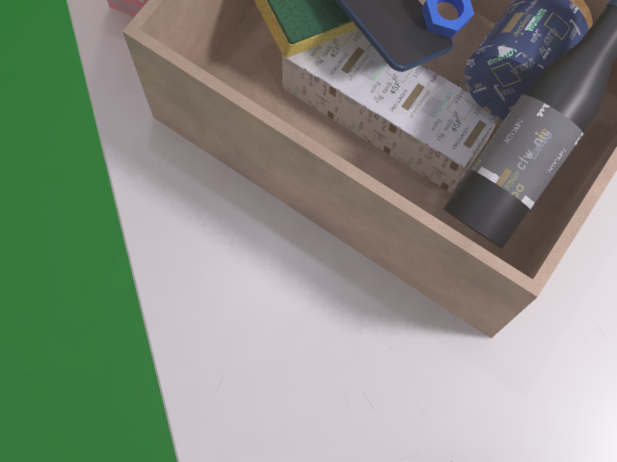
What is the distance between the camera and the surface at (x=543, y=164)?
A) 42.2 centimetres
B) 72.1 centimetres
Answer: B) 72.1 centimetres
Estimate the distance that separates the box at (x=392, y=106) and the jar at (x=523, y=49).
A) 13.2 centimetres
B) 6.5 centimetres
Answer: A) 13.2 centimetres
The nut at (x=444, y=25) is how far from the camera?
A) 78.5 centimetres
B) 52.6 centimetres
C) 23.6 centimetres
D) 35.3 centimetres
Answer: A) 78.5 centimetres
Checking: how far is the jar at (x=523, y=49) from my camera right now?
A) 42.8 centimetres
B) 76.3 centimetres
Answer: B) 76.3 centimetres
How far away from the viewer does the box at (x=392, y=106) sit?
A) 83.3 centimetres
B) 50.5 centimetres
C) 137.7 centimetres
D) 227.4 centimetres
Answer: A) 83.3 centimetres
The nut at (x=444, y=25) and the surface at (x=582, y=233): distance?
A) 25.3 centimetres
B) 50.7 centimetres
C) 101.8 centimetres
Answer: A) 25.3 centimetres
